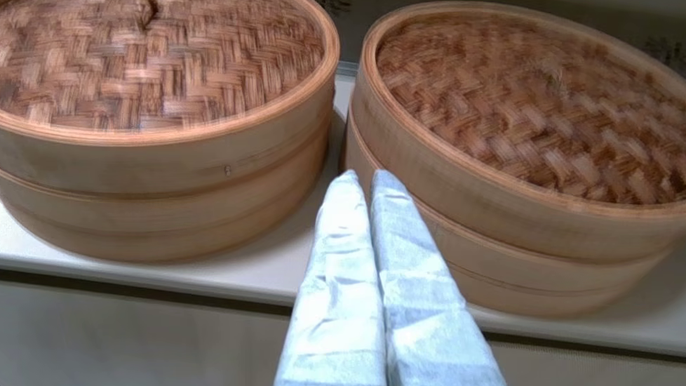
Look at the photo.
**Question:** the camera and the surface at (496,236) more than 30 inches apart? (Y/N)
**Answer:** N

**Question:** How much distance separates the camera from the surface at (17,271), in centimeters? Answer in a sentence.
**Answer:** Seen from the camera, the surface at (17,271) lies at a depth of 32.7 centimeters.

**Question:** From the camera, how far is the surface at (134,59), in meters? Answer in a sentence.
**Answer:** From the viewpoint of this photo, the surface at (134,59) is 0.302 meters away.

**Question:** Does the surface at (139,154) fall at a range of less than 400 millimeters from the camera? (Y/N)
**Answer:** Y

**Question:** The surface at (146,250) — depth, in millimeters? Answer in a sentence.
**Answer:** The range from the camera to the surface at (146,250) is 310 millimeters.

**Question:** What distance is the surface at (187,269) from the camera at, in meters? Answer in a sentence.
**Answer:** The surface at (187,269) appears at a camera distance of 0.323 meters.

